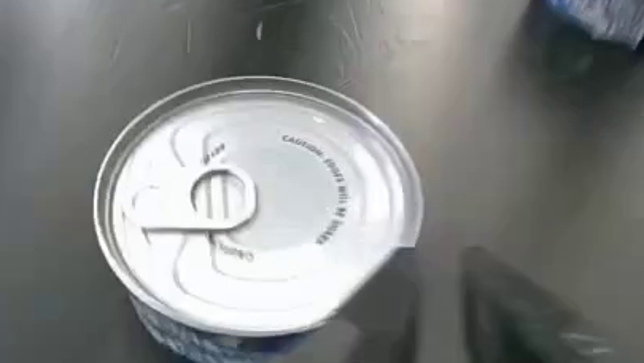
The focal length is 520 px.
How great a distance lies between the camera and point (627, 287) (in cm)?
17.2

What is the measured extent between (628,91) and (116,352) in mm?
247

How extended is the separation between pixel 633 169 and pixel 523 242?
0.07 metres

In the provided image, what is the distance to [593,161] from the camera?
0.21 metres

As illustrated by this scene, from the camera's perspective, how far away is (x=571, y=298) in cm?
16.8

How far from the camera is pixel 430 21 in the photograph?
25.5 cm

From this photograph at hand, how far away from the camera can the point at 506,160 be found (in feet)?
0.67

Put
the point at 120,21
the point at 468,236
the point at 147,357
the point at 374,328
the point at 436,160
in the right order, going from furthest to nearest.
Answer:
1. the point at 120,21
2. the point at 436,160
3. the point at 468,236
4. the point at 147,357
5. the point at 374,328

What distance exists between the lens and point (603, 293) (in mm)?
170

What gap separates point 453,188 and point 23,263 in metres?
0.14

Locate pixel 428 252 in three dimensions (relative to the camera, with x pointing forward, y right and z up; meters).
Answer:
(0.174, 0.037, -0.024)

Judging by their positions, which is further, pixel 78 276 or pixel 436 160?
pixel 436 160

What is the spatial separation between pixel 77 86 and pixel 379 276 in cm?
16.2

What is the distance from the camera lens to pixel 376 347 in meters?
0.06

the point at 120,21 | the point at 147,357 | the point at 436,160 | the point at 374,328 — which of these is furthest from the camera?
the point at 120,21

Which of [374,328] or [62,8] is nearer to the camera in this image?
[374,328]

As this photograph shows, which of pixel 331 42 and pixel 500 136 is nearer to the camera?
pixel 500 136

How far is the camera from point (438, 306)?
162 millimetres

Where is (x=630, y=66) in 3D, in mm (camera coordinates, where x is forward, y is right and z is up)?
(254, 165, 62)

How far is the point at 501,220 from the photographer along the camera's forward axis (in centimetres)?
18.5

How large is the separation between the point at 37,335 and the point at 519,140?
0.18 metres

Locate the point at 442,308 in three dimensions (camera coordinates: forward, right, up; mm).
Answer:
(162, 39, -41)

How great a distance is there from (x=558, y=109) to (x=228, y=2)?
161 mm
